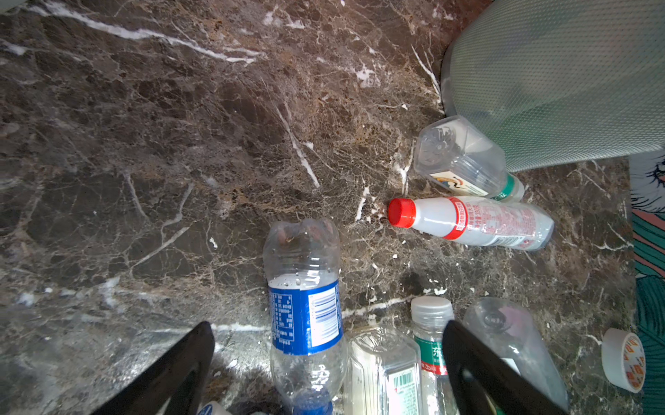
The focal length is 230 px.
Along the gripper's pointing direction, the blue label at (306, 316) lies ahead of the fingertips by 0.052m.
The blue label at (306, 316) lies to the gripper's left.
